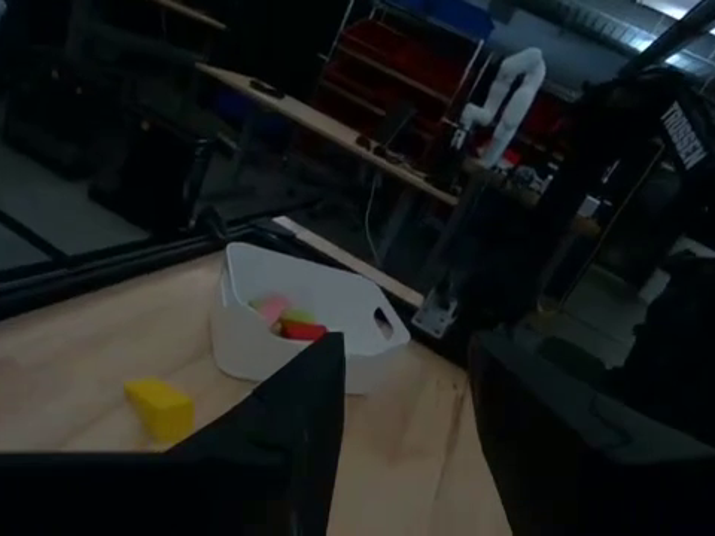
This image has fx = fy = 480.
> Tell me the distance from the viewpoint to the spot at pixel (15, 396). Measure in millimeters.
Its depth is about 346 mm.
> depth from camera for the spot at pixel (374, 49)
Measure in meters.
3.667 m, roughly.
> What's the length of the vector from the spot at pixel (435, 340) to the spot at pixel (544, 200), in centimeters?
They're about 24.7 cm apart.
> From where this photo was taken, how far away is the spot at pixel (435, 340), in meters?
I'd say 0.705 m.
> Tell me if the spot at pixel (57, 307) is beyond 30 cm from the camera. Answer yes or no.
Yes
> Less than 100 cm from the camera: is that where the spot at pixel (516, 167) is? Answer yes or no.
No
